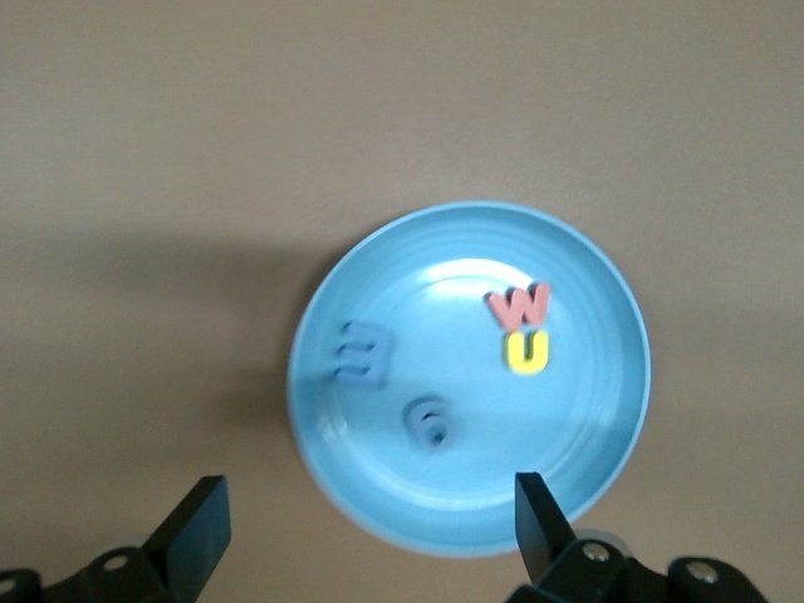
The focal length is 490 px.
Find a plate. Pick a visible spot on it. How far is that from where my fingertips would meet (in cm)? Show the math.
Where the fingertips would meet: pixel (372, 480), depth ≈ 16.4 cm
Plate: pixel (565, 416), depth ≈ 28.5 cm
Ahead = object depth - fingertip depth = 28.5 - 16.4 = 12.1 cm
Right of the fingertips ≈ 10.5 cm
Down from the fingertips ≈ 0.7 cm
Straight-line distance = √(ahead² + right² + down²) = √(12.1² + 10.5² + 0.7²) = 16.0 cm
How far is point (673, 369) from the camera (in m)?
0.292
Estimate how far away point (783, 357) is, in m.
0.295
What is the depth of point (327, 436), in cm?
27.1
